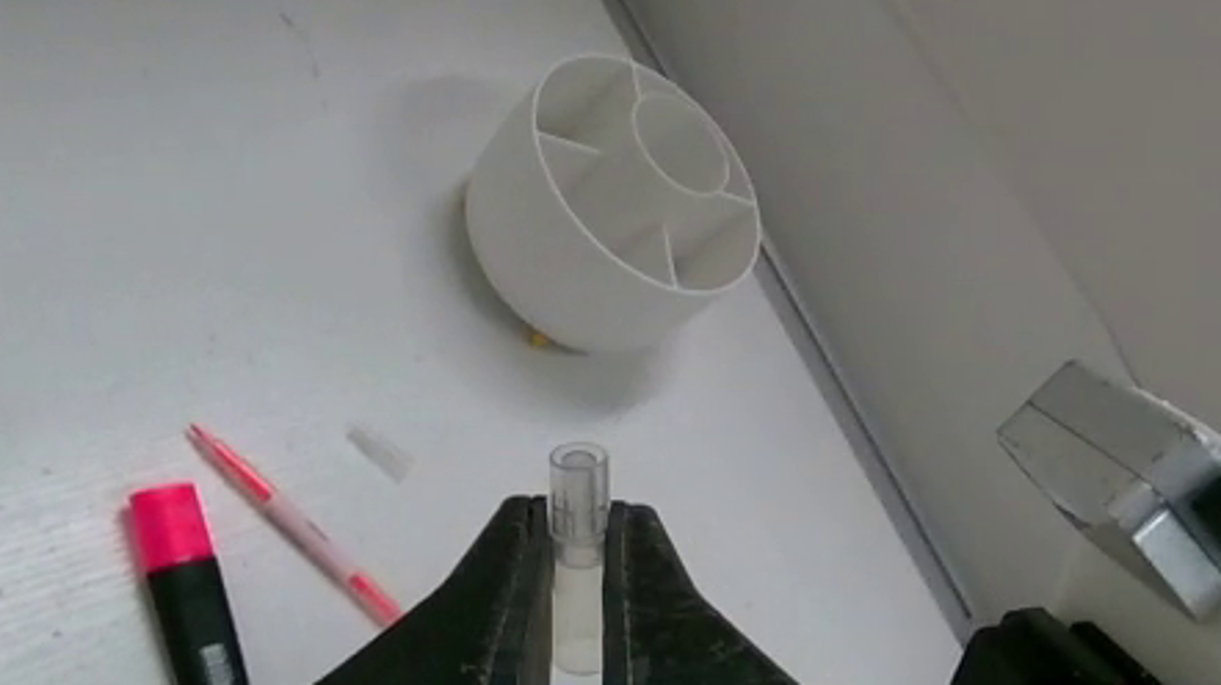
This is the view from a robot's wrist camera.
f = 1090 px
The real-world width of the white container @ (x=611, y=203) is close to 14.6 centimeters.
Looking at the pink pencil and the white container @ (x=611, y=203), the one further back is the white container.
